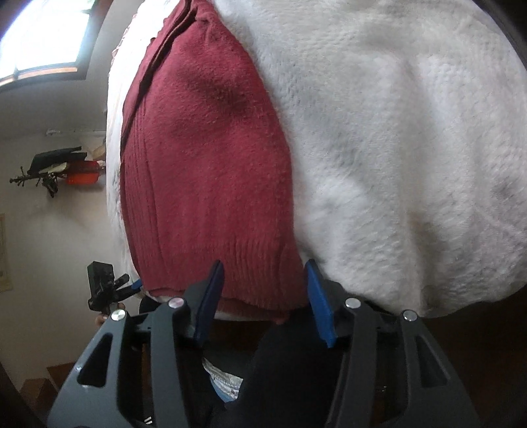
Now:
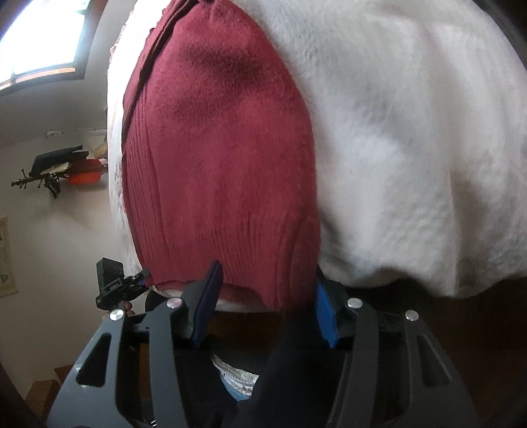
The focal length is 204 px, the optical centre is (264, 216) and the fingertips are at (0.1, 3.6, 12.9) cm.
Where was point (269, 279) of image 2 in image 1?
[252, 293]
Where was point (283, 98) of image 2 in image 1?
[267, 135]
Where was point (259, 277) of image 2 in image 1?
[246, 292]
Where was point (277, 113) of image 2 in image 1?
[261, 148]
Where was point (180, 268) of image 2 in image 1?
[174, 277]
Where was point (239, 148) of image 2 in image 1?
[228, 175]
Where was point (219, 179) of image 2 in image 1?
[210, 201]
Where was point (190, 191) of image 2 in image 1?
[184, 209]
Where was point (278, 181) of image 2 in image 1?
[260, 211]
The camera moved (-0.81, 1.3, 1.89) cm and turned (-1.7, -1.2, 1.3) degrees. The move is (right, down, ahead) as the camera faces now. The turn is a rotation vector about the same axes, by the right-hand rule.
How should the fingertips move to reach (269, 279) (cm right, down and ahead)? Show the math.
In image 1: (252, 293)
Lens distortion: small
Corrected for the turn = (252, 293) rotated by (1.7, 1.2, -1.3) degrees = (258, 286)
Disparity in x = 258 - 269 = -11 px
Pixels from centre = 258 - 264 = -6 px
Depth = (focal length * move right - pixels from centre * move ahead) / disparity = (204 * (-0.81) - (-6) * 1.89) / (-11) = (-165.24 - (-11.34)) / (-11) = -153.9 / (-11) = 14.0 cm
Right of the camera ≈ 0.4 cm
Down from the camera ≈ 4.5 cm
From the fingertips = (right, down, depth) - fingertips = (0.4, 4.5, 14.0) - (0.1, 3.6, 12.9) = (0.3, 0.9, 1.1) cm
Would closing now pinch that exact spot? maybe
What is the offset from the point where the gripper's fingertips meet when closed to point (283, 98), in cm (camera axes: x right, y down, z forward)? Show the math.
In image 1: (267, 135)
Lens distortion: too large to triangulate
Depth ≈ 10.9 cm
Right of the camera ≈ 1.2 cm
Down from the camera ≈ -7.2 cm
From the fingertips = (right, down, depth) - fingertips = (1.2, -7.2, 10.9) - (0.1, 3.6, 12.9) = (1.1, -10.8, -2.0) cm
Would closing now pinch that exact spot? no
